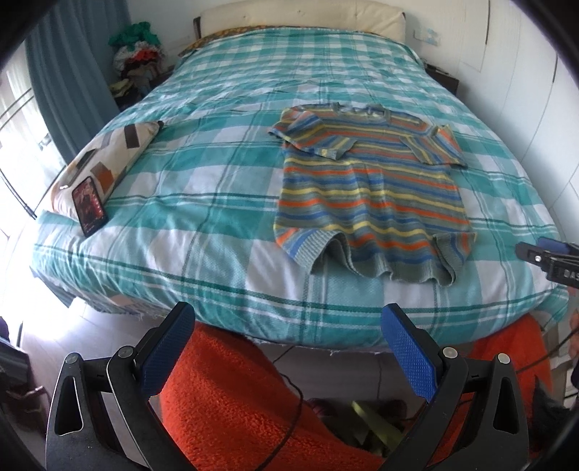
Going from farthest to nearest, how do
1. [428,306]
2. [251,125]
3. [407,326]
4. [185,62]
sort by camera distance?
[185,62]
[251,125]
[428,306]
[407,326]

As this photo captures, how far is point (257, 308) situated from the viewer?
264 mm

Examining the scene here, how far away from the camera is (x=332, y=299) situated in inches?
10.06

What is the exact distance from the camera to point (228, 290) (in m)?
0.271

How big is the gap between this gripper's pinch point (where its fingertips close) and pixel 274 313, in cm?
14.1

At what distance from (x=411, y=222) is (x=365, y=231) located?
0.290 feet

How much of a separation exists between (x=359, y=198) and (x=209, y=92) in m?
0.797

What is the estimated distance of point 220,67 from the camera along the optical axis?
3.350 feet

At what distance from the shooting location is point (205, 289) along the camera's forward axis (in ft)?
0.897

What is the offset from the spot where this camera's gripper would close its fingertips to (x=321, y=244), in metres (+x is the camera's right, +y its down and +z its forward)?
(0.040, -0.030, 0.121)

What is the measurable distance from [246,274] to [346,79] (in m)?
0.881

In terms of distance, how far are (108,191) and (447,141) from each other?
2.792ft

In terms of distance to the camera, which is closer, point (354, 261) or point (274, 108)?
point (354, 261)

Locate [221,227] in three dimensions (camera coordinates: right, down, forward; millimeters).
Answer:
(-97, -19, 321)

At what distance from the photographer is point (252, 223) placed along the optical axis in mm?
324

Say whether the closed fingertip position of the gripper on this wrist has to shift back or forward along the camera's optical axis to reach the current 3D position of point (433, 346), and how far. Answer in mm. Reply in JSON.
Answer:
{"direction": "back", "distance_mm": 63}

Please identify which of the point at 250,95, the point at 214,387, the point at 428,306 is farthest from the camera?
the point at 250,95

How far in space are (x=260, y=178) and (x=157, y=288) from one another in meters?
0.250

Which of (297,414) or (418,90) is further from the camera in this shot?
(418,90)

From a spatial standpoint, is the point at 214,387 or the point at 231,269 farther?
the point at 231,269

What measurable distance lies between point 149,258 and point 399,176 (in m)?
0.443

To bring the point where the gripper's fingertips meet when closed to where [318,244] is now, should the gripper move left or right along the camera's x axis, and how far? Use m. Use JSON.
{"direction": "right", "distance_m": 0.036}

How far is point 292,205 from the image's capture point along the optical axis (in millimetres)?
340

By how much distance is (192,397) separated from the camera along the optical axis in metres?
0.185

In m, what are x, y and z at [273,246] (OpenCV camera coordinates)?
(-0.017, 0.008, 0.294)

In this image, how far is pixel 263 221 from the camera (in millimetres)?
325

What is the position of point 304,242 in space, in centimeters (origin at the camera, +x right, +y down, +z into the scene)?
(2.2, 0.3, 26.6)
